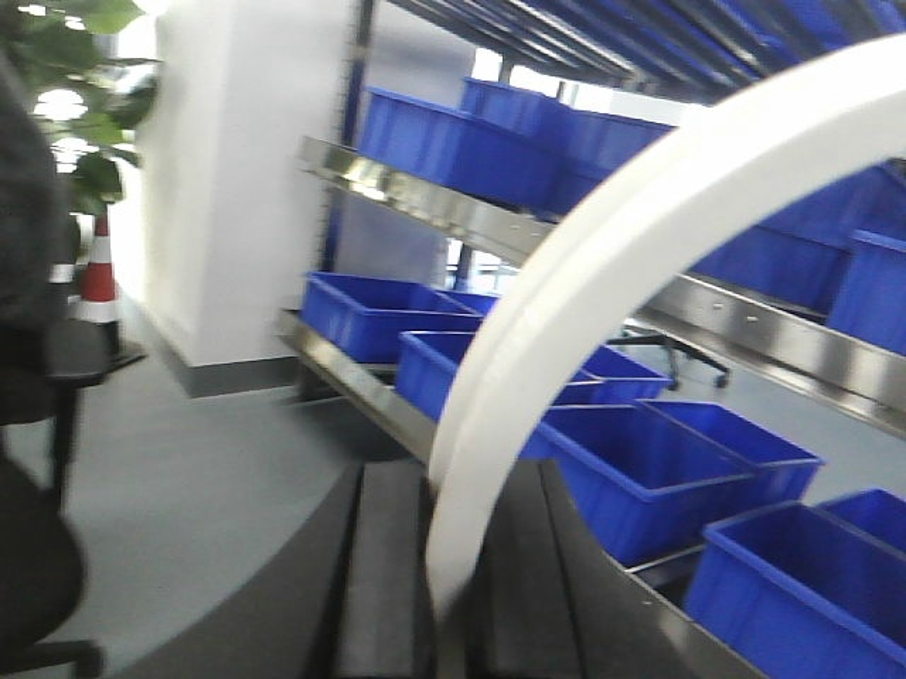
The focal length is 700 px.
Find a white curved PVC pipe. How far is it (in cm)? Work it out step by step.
Pixel: (826, 119)
Opposite edges: (439, 484), (873, 41)
Size in the image = √((873 - 439)² + (484 - 41)²) = 620 px
True size ≈ 7.4 cm
Depth = focal length × true size / size in the image = 700 × 7.4 / 620 = 8.4 cm
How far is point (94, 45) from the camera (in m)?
1.870
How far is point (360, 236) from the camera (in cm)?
226.8
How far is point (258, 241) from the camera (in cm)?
210.1
